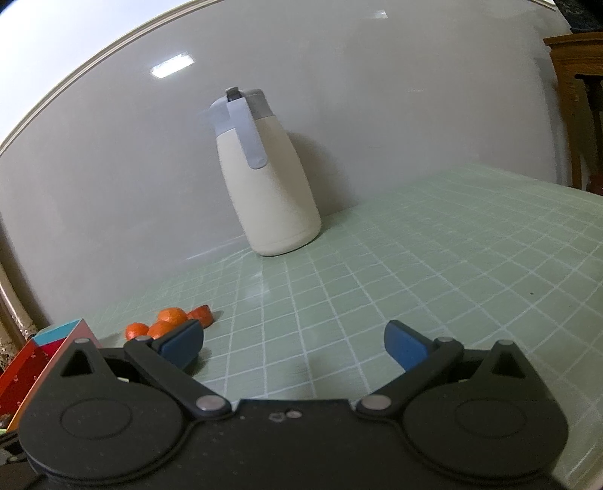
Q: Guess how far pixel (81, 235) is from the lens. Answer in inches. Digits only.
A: 20.9
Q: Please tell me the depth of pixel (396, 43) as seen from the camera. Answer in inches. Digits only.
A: 17.4
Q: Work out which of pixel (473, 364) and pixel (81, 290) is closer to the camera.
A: pixel (473, 364)
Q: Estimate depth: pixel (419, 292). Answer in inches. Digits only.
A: 9.5
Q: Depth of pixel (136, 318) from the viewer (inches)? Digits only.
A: 16.1
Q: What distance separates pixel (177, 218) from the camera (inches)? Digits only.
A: 21.3
